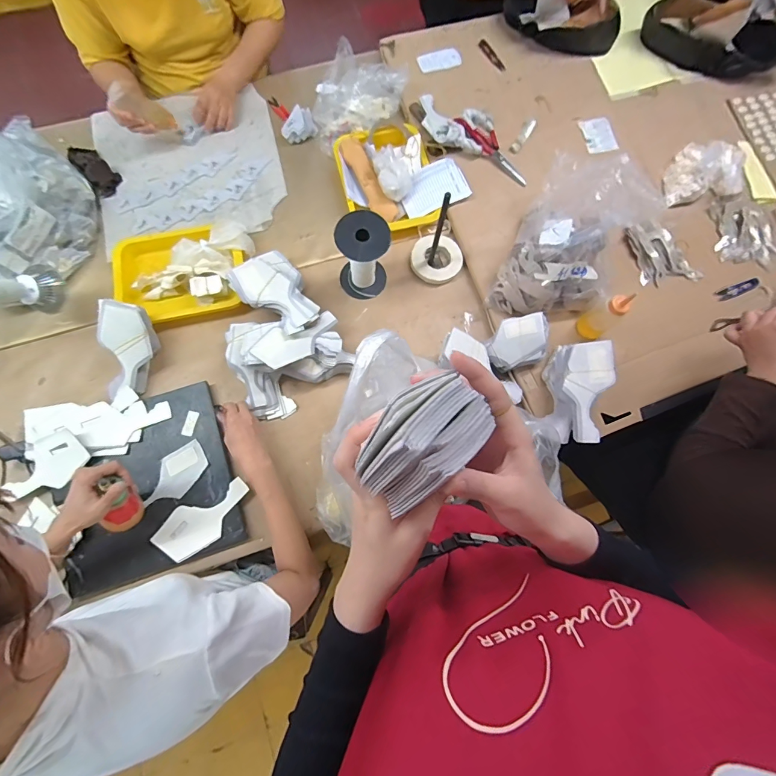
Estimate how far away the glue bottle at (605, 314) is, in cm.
74.5
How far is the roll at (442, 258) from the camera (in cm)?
84.3
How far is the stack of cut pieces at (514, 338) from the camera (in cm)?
73.6
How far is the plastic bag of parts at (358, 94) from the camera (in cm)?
87.4
